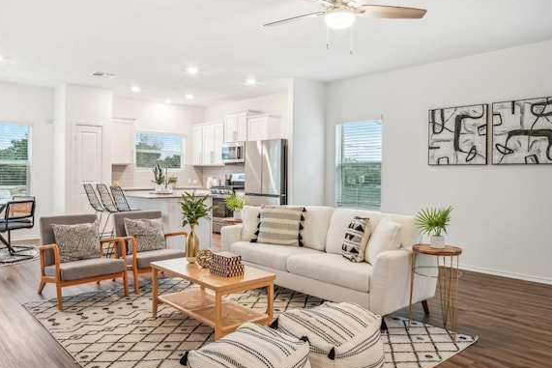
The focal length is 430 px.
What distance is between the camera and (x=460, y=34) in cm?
475

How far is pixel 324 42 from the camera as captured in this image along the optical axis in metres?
5.11

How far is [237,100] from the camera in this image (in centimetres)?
902

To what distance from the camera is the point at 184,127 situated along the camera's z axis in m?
9.66

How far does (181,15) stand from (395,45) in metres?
2.56

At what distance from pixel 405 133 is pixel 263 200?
2530mm

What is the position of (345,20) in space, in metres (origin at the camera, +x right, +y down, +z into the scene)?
(0.53, -1.25, 3.30)

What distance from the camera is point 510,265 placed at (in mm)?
5319

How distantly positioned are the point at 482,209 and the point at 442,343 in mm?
2856

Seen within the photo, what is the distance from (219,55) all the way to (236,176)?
3577 millimetres

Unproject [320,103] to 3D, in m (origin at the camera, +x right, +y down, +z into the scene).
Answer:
(0.75, -1.36, 7.28)

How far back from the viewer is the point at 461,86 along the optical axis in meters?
5.71

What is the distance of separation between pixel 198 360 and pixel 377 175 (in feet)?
16.8

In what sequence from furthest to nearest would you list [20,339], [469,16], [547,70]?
[547,70]
[469,16]
[20,339]

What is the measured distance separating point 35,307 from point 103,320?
805 mm

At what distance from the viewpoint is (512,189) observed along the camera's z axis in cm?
530

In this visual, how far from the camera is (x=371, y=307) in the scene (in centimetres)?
345

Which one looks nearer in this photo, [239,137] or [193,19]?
[193,19]

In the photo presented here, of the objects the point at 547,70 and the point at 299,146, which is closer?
the point at 547,70

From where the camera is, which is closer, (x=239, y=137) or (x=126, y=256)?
(x=126, y=256)

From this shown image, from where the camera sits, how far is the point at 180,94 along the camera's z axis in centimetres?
829

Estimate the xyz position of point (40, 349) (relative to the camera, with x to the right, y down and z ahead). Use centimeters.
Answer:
(-165, 116, 300)

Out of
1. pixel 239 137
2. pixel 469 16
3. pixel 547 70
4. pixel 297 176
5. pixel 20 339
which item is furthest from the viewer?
pixel 239 137
